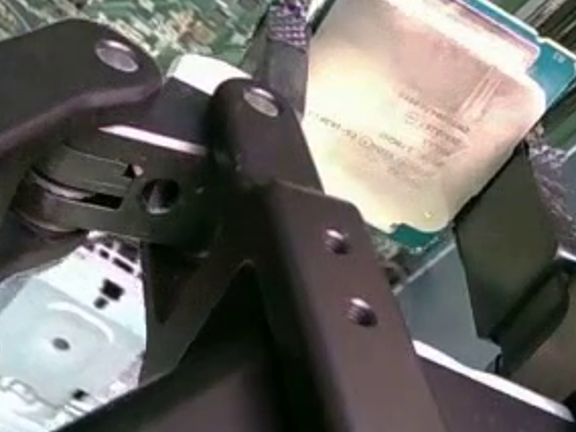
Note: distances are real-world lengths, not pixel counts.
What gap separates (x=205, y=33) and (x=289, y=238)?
240 millimetres

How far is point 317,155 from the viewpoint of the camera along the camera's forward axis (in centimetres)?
15.0

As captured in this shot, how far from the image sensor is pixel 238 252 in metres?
0.09

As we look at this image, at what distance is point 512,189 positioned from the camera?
0.472 feet

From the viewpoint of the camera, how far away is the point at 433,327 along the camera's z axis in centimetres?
33.6

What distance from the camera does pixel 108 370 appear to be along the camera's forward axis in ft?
1.02

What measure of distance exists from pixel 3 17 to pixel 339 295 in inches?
10.85

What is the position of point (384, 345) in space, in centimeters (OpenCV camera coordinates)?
(0.9, 1.2, 7.6)

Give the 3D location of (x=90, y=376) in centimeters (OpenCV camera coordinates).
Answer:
(-7.4, 6.0, 31.3)

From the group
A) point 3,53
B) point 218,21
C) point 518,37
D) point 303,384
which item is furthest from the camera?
point 218,21

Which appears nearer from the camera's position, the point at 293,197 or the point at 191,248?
the point at 293,197

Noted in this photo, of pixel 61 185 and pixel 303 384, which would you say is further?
pixel 61 185

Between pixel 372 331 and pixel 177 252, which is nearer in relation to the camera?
pixel 372 331

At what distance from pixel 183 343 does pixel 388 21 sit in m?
0.07

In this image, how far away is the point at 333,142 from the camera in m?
0.15

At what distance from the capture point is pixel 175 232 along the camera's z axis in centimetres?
10.9

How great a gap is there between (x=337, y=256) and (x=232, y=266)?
0.52 inches

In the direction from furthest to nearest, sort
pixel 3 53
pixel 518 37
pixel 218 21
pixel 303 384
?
1. pixel 218 21
2. pixel 518 37
3. pixel 3 53
4. pixel 303 384

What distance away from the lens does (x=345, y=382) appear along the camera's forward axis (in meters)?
0.07

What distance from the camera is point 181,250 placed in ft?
0.36

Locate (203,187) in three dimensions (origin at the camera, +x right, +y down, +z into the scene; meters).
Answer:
(-0.011, -0.004, 0.107)
